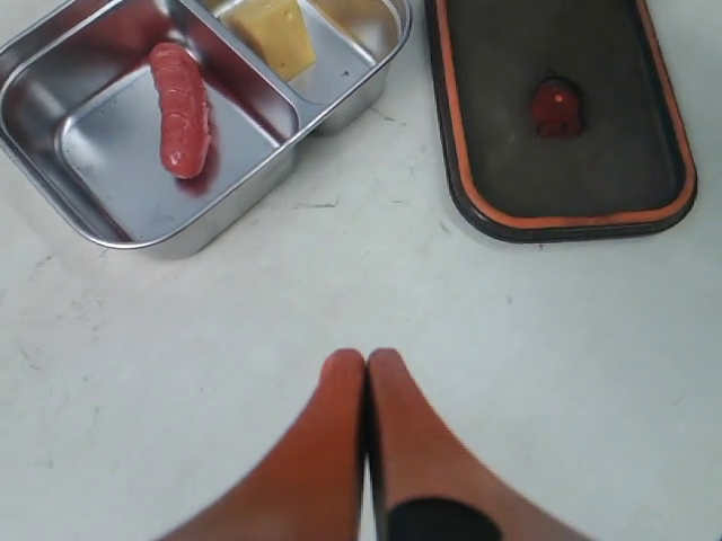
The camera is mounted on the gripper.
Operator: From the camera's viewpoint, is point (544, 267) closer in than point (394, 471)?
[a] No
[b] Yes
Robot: a
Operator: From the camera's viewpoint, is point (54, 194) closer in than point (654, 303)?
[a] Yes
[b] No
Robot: a
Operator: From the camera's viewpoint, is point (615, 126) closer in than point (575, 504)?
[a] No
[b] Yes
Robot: a
